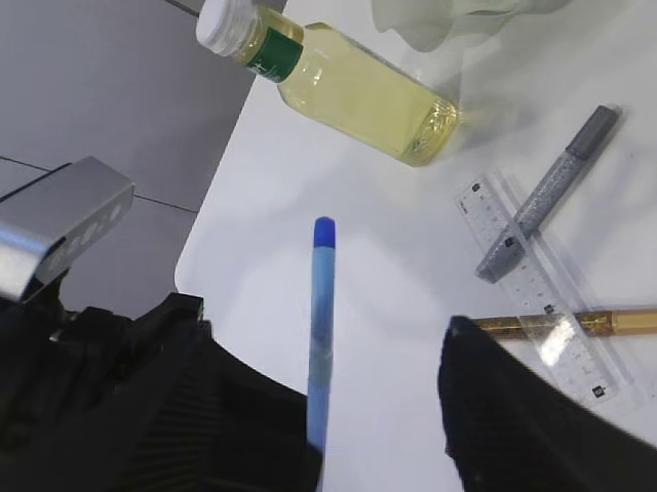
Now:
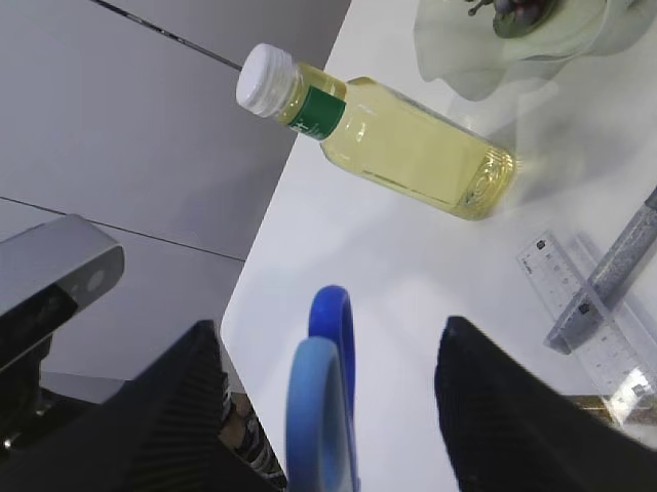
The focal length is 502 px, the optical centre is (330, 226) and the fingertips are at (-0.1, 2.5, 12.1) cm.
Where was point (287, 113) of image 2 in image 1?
[246, 53]
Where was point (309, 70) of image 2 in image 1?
[268, 12]
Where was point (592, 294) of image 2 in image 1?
[517, 230]
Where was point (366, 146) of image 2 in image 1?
[322, 90]
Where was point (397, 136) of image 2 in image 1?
[351, 82]
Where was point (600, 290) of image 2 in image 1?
[523, 226]
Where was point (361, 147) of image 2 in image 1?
[317, 91]
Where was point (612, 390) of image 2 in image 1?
[527, 310]
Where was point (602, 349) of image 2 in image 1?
[521, 276]
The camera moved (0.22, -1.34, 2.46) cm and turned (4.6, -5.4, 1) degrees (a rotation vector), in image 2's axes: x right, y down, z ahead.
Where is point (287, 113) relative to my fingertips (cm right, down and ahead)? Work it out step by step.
Same point in image 1: (246, 53)
Lens distortion: small, but the parallax is too slight for a reliable depth
Estimated depth ≈ 30.6 cm
Right of the camera = (x − centre x) × depth / focal length = (287 − 330) × 30.6 / 502 = -2.6 cm
Down from the camera = (y − centre y) × depth / focal length = (113 − 226) × 30.6 / 502 = -6.9 cm
From the fingertips = (right, down, depth) − fingertips = (-2.6, -6.9, 30.6) − (-0.1, 2.5, 12.1) = (-2.5, -9.4, 18.5) cm
Between the fingers? no
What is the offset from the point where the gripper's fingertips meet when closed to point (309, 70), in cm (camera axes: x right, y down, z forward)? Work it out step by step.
Same point in image 1: (268, 12)
Lens distortion: small, but the parallax is too slight for a reliable depth
Estimated depth ≈ 31.1 cm
Right of the camera = (x − centre x) × depth / focal length = (309 − 330) × 31.1 / 502 = -1.3 cm
Down from the camera = (y − centre y) × depth / focal length = (70 − 226) × 31.1 / 502 = -9.7 cm
From the fingertips = (right, down, depth) − fingertips = (-1.3, -9.7, 31.1) − (-0.1, 2.5, 12.1) = (-1.2, -12.2, 19.0) cm
Between the fingers? no
